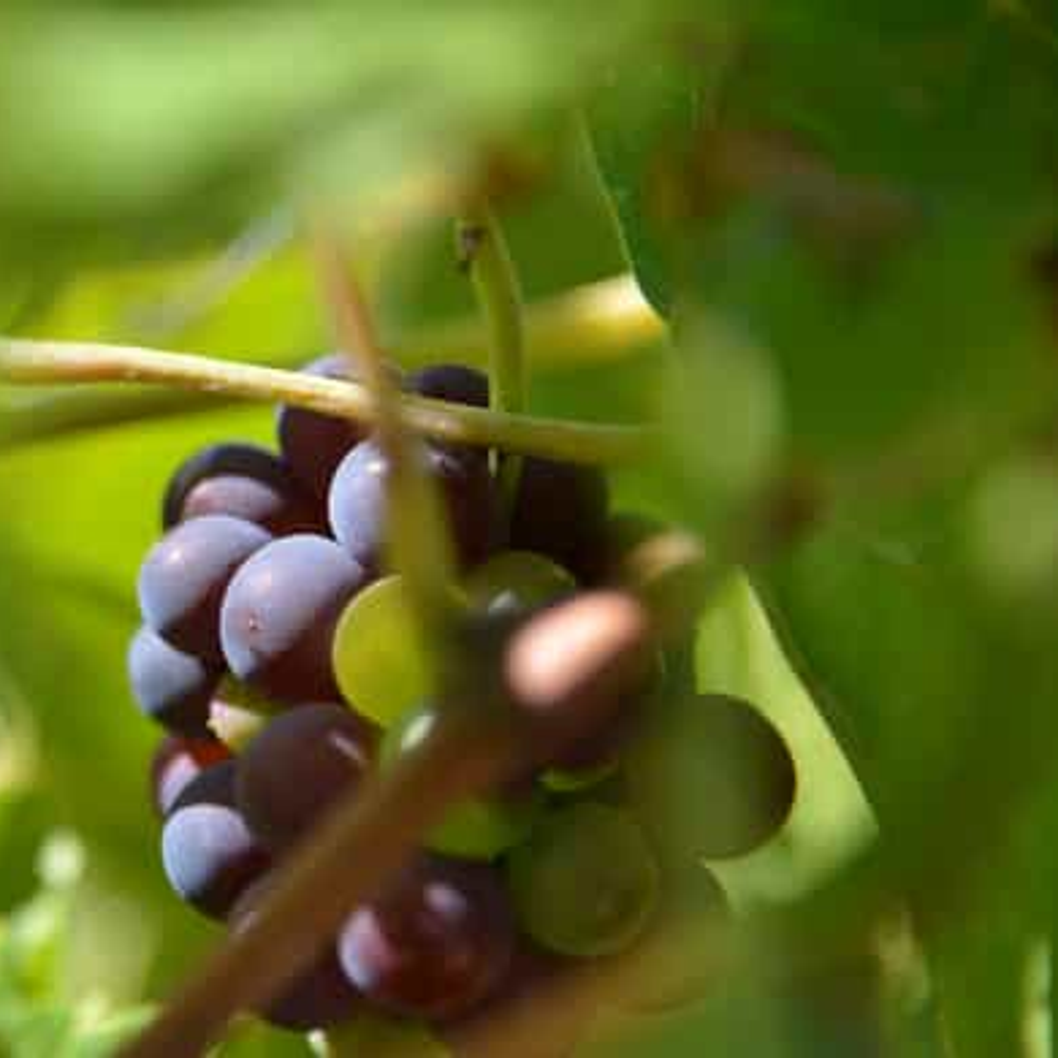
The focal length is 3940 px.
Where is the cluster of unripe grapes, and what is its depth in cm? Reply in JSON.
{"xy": [373, 695], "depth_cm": 34.9}
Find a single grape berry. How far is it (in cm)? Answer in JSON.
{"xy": [373, 503], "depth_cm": 36.3}
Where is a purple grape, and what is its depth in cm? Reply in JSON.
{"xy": [432, 939], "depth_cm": 34.5}
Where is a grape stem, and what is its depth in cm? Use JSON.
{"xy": [302, 397], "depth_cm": 36.9}
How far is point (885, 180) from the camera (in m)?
0.268
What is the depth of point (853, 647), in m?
0.353
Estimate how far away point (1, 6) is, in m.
0.223
